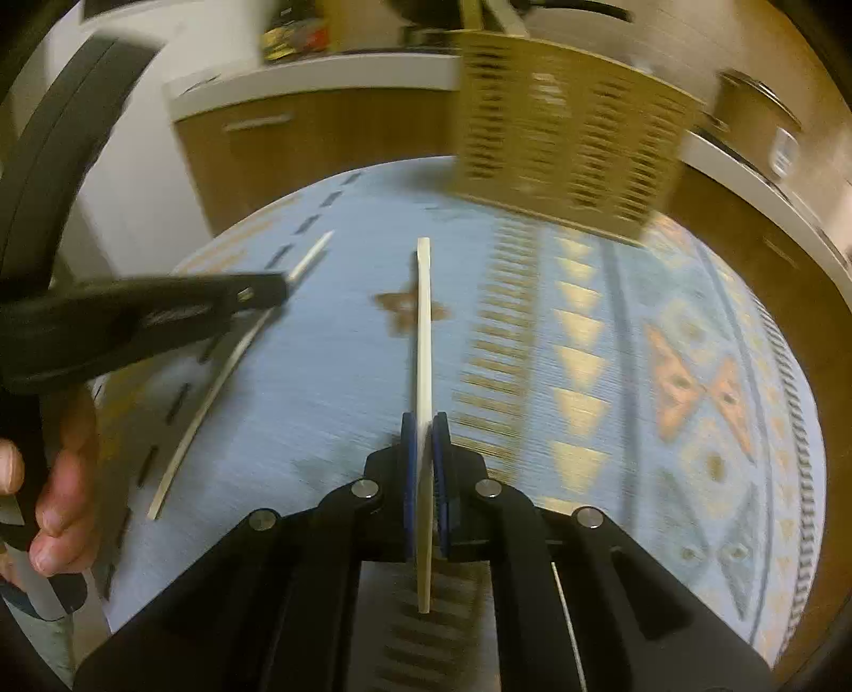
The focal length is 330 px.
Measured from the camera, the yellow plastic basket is 18.1 cm away.
